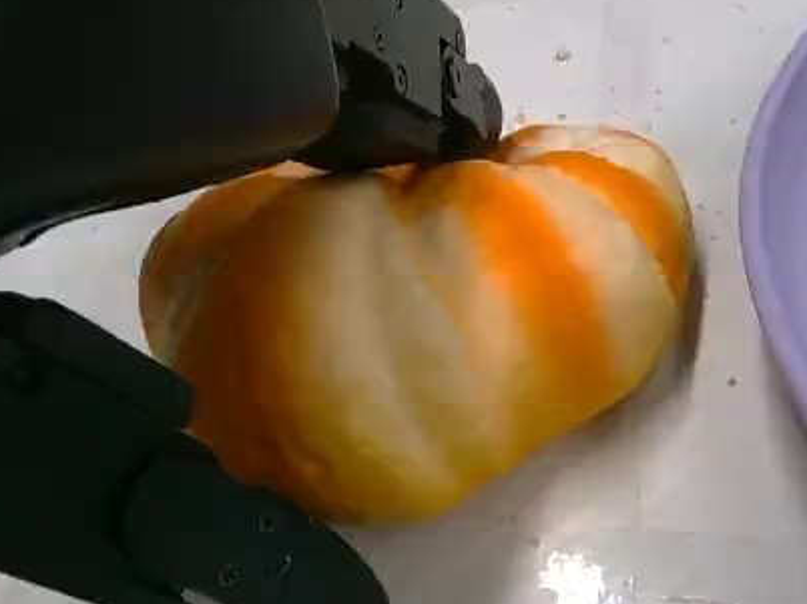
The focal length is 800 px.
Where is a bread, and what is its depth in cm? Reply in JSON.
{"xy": [434, 330], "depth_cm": 12.2}
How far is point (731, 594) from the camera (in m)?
0.120
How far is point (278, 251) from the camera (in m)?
0.125
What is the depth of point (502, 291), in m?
0.124
